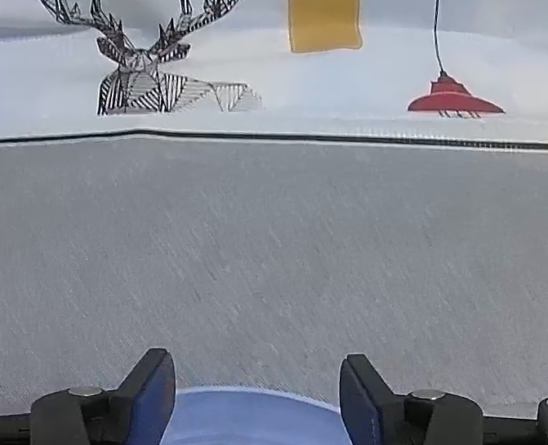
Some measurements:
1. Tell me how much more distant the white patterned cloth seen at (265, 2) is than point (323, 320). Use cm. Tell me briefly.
My estimate is 18 cm.
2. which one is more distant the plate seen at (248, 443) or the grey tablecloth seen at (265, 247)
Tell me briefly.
Farther: the grey tablecloth
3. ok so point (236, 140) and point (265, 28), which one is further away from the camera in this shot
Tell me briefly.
Point (265, 28) is the farther one.
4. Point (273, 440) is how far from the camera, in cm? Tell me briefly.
Roughly 25 cm.
